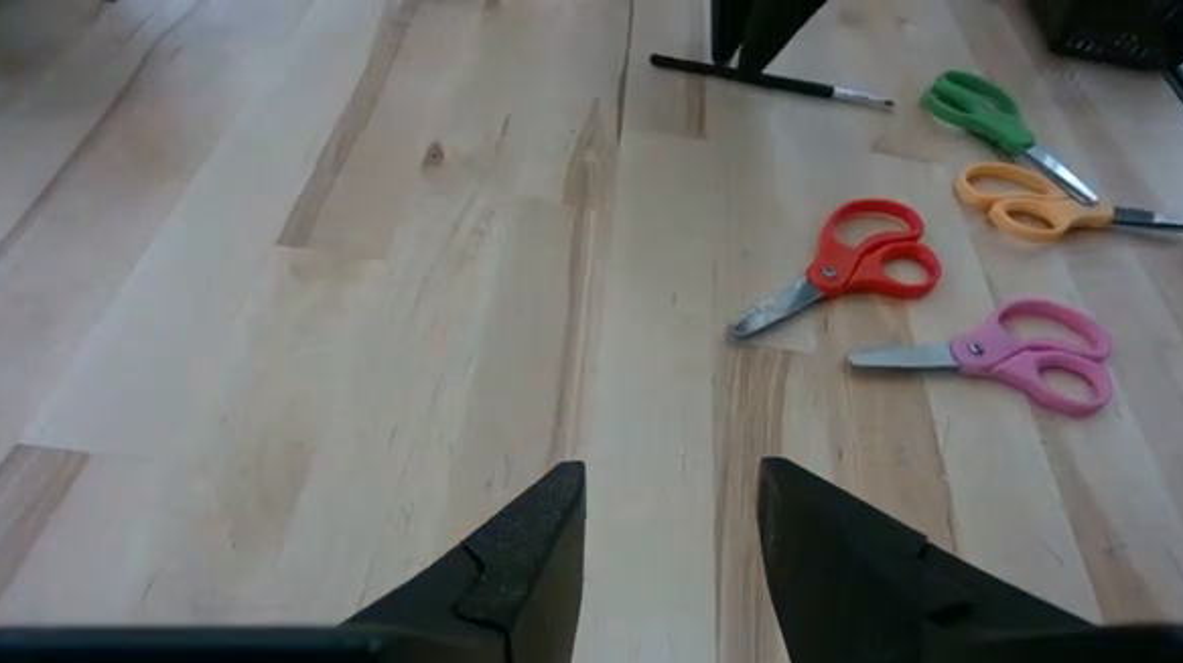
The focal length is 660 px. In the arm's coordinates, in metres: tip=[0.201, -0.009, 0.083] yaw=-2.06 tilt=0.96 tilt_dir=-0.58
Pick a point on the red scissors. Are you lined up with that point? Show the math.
Red scissors: at (845, 272)
Spot straight below the gripper: (607, 628)
Gap right in the picture ≈ 0.099 m
Gap up in the picture ≈ 0.146 m
Picture right, in the arm's axes = (cos(yaw), sin(yaw)) = (cos(-2.06), sin(-2.06)) = (-0.470, -0.883)
Picture up, in the arm's axes = (-sin(yaw), cos(yaw)) = (0.883, -0.470)
Move = gap right × picture right + gap up × picture up = 0.099 × (-0.470, -0.883) + 0.146 × (0.883, -0.470) = (0.082, -0.156) m
Goal = tip + move = (0.201, -0.009) + (0.082, -0.156) = (0.283, -0.165) m
Length of the move = √(0.082² + (-0.156)²) = 0.176 m
Lined up (within 0.02 m)? 0.176 ≥ 0.02, so no
